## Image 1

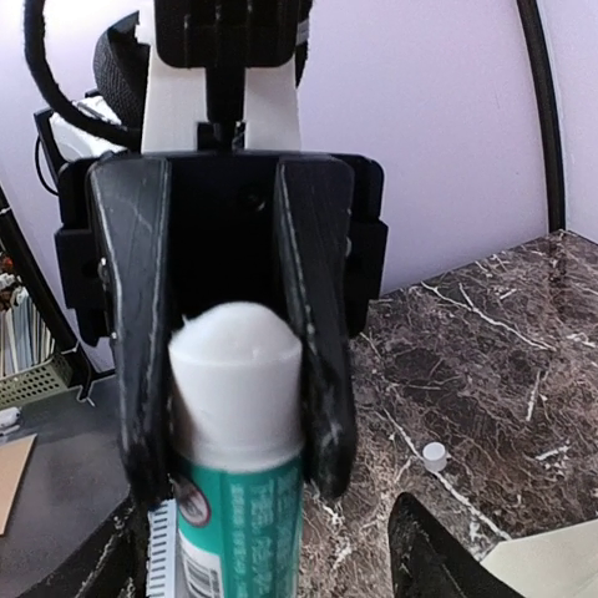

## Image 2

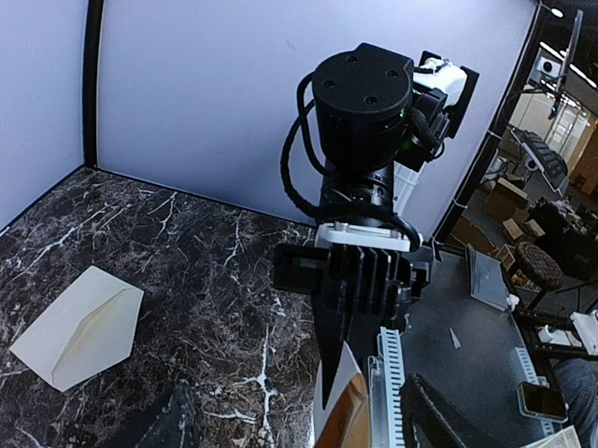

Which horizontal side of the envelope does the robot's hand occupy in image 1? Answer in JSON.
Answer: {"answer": "left"}
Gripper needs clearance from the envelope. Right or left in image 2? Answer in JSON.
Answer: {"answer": "right"}
